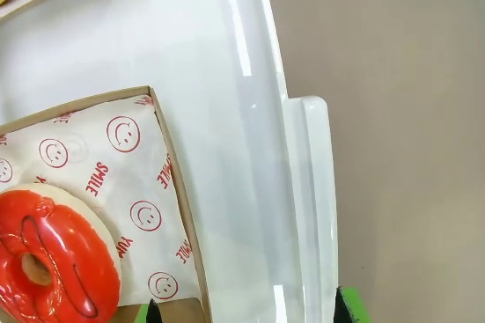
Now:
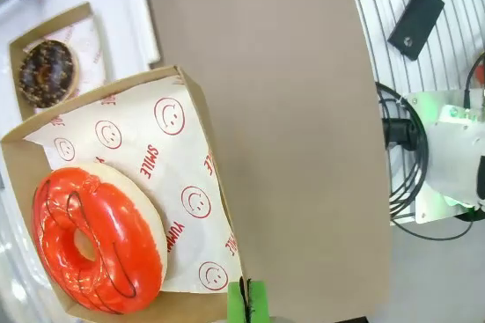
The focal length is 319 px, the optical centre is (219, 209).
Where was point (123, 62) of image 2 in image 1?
out of view
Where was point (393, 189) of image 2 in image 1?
out of view
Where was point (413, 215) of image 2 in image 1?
out of view
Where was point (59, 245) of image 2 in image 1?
moved
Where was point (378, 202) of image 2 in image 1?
out of view
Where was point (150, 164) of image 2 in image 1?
moved
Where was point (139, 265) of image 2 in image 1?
moved
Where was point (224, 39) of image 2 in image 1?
out of view
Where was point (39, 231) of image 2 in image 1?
moved
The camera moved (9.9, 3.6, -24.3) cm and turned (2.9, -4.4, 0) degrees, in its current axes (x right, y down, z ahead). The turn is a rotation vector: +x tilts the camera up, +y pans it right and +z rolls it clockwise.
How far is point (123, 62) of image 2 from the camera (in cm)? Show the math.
Match in image 1: out of view, so can't triangulate
Depth by eye ≈ 35.2 cm
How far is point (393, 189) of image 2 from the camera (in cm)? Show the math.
Match in image 1: out of view, so can't triangulate
Depth by eye ≈ 50.2 cm
